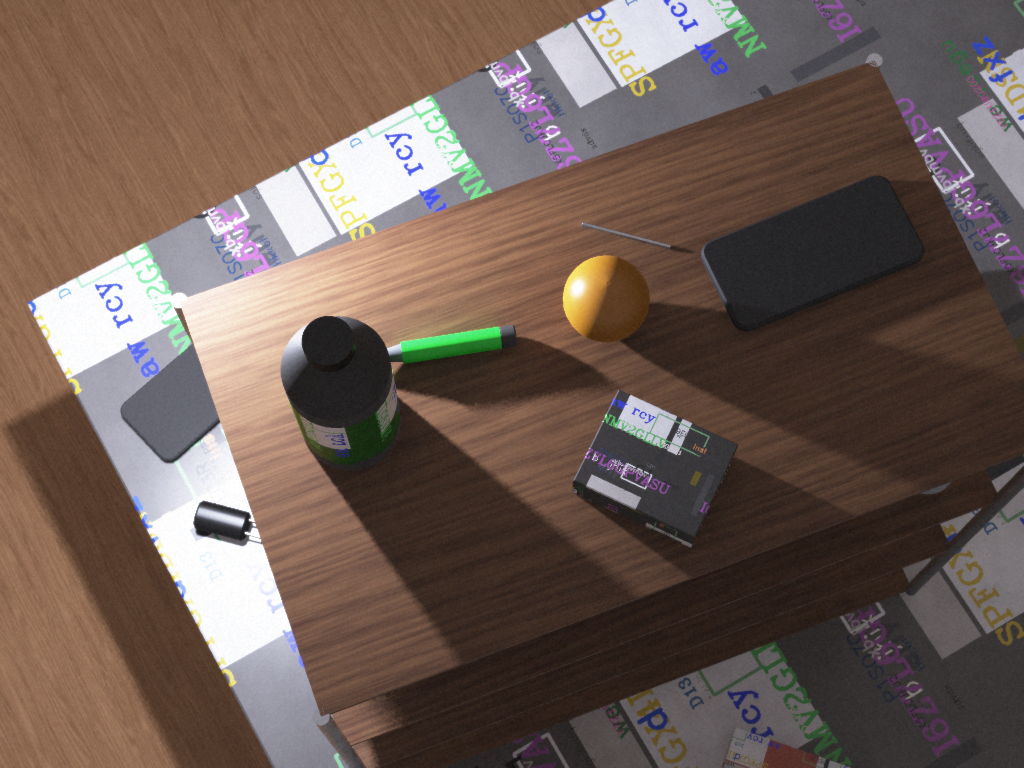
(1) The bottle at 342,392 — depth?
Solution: Approximately 106 centimeters.
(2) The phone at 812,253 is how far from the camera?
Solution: Approximately 121 centimeters.
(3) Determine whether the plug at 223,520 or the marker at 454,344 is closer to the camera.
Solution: The marker.
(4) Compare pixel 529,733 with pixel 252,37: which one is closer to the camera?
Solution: Pixel 529,733.
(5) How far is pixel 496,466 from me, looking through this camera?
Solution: Approximately 117 centimeters.
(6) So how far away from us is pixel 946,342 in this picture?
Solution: Approximately 120 centimeters.
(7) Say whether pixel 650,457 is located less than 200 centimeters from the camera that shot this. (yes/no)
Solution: Yes.
